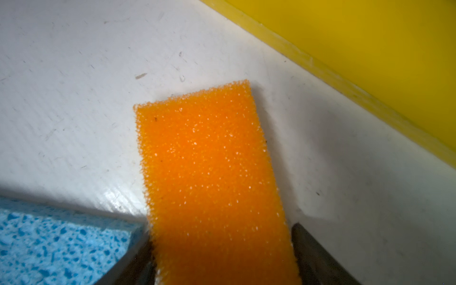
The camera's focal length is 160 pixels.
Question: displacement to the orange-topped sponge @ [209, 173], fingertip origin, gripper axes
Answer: 0.3 in to the left, 1.4 in up and 0.3 in forward in the hand's frame.

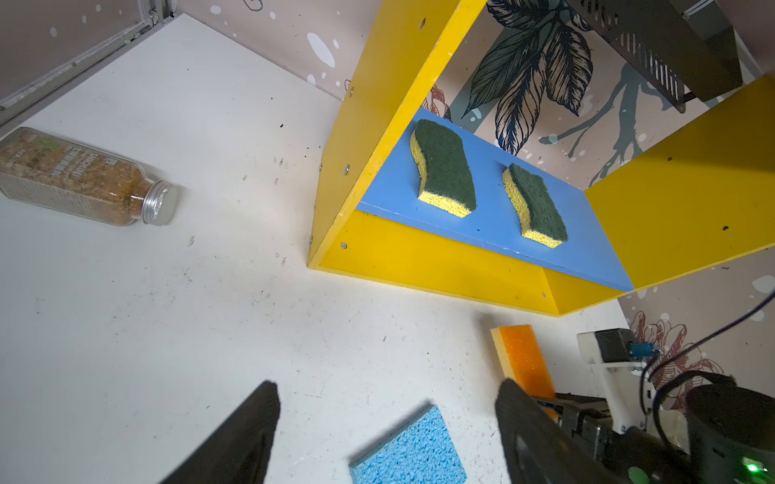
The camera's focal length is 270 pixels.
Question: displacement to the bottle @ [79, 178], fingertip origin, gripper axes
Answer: 10.4 in to the left, 0.9 in up and 6.9 in forward in the hand's frame.

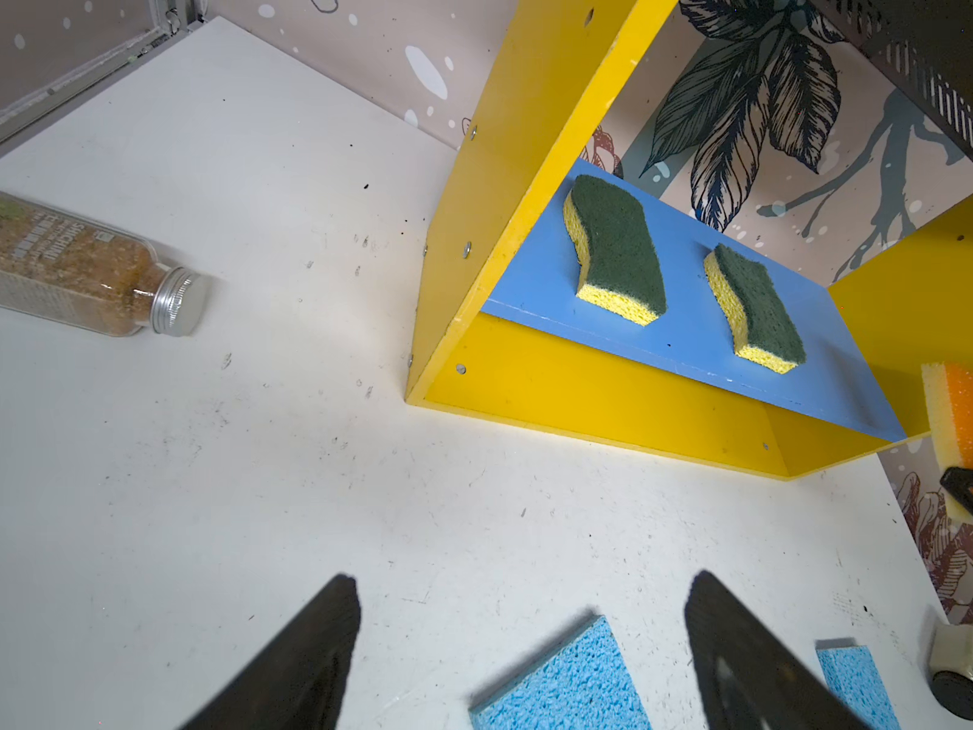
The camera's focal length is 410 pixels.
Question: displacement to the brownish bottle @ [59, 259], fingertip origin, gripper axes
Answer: 10.1 in to the left, 1.2 in up and 6.8 in forward in the hand's frame.

